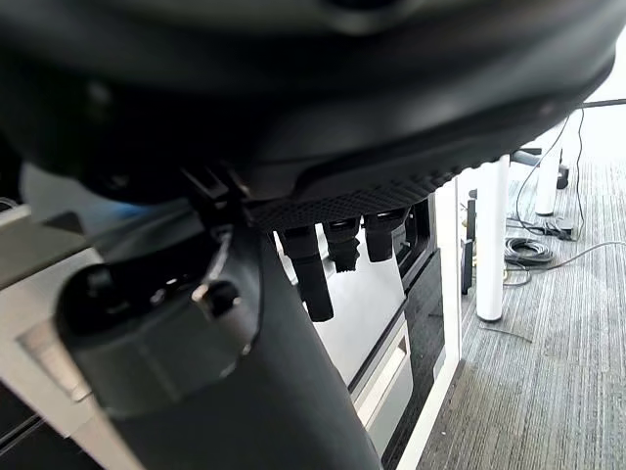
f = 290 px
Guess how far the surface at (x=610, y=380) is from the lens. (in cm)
approximately 65.7 centimeters
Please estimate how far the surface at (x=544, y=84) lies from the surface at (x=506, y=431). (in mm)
approximately 808 millimeters
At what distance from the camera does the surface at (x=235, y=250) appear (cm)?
approximately 6.1 centimeters
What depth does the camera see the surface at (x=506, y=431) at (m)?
approximately 0.628 meters
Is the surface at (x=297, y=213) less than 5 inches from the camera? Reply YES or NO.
YES
